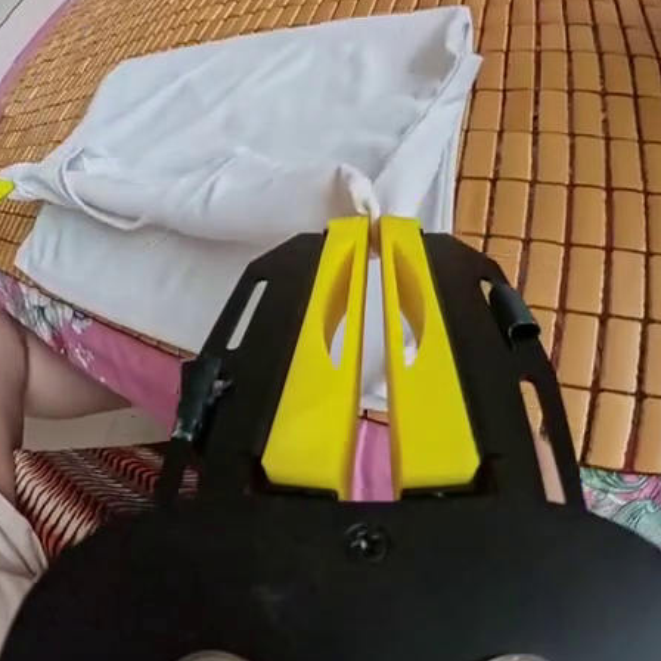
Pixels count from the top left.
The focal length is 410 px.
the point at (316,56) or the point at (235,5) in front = The point at (316,56)
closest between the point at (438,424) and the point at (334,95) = The point at (438,424)
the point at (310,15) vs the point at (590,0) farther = The point at (310,15)
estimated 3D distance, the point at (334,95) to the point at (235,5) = 33.9cm
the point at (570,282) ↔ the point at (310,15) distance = 43.2cm
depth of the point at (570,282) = 23.2cm
